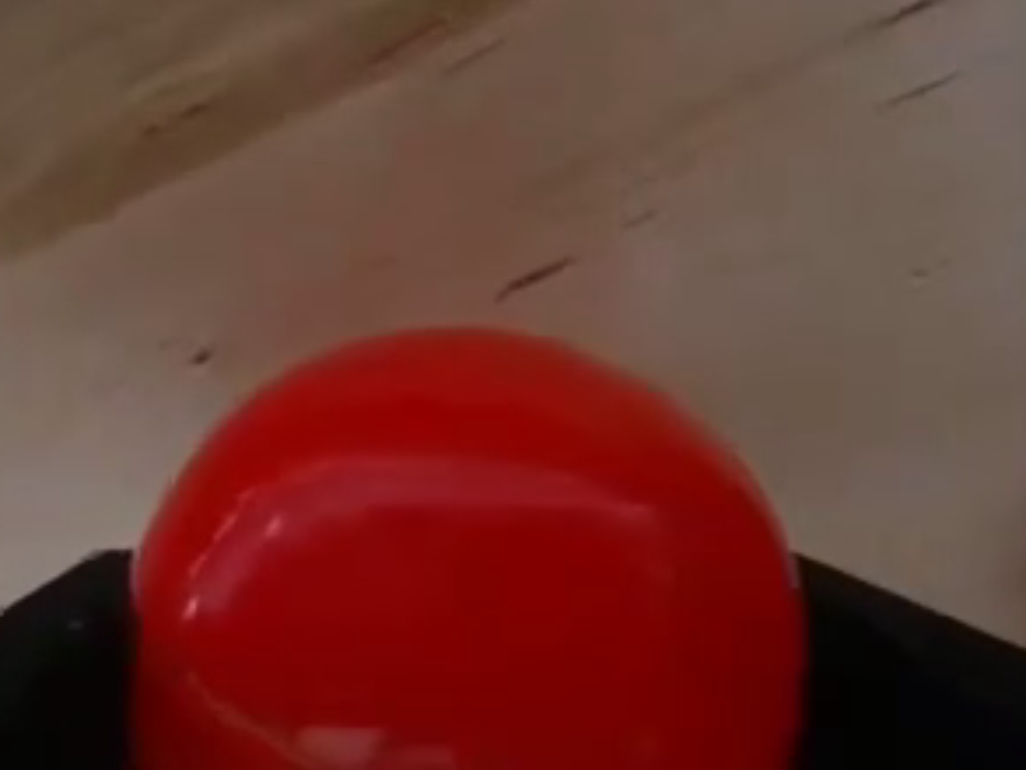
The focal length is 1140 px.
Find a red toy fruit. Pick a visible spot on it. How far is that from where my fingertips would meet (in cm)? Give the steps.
Where the fingertips would meet: at (452, 615), depth ≈ 11.0 cm
Red toy fruit: at (474, 645), depth ≈ 7.9 cm
Ahead = object depth - fingertip depth = 7.9 - 11.0 = -3.1 cm
Right of the fingertips ≈ -0.1 cm
Down from the fingertips ≈ -0.3 cm
Total distance = sqrt(ahead^2 + right^2 + down^2) = sqrt((-3.1)^2 + (-0.1)^2 + (-0.3)^2) = 3.1 cm
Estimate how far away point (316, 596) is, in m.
0.080
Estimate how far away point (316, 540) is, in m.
0.080
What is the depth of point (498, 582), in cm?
7.9
